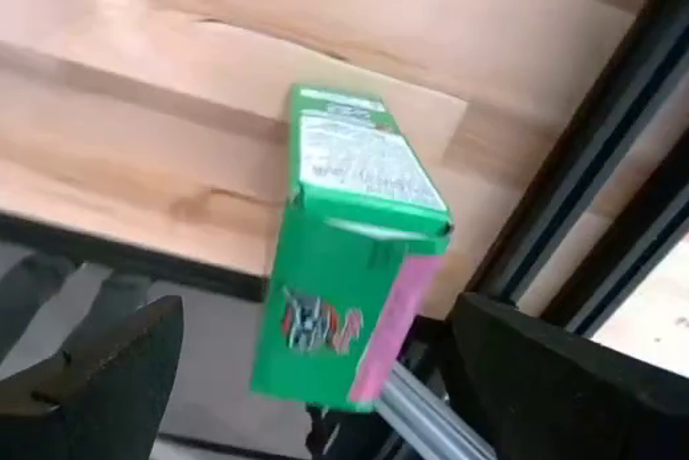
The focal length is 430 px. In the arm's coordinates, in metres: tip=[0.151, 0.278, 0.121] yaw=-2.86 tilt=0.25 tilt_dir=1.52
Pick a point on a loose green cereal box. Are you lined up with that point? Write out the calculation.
Loose green cereal box: pixel (361, 251)
Going straight down, the gripper lands at: (324, 296)
Gap right in the picture ≈ 0.008 m
Gap up in the picture ≈ 0.014 m
Picture right, in the arm's axes = (cos(yaw), sin(yaw)) = (cos(-2.86), sin(-2.86)) = (-0.961, -0.278)
Picture up, in the arm's axes = (-sin(yaw), cos(yaw)) = (0.278, -0.961)
Move = gap right * picture right + gap up * picture up = 0.008 * (-0.961, -0.278) + 0.014 * (0.278, -0.961) = (-0.004, -0.016) m
New position = tip + move = (0.151, 0.278) + (-0.004, -0.016) = (0.147, 0.262) m
Length of the move = sqrt((-0.004)^2 + (-0.016)^2) = 0.016 m
Lined up (within 0.02 m)? 0.016 < 0.02, so yes
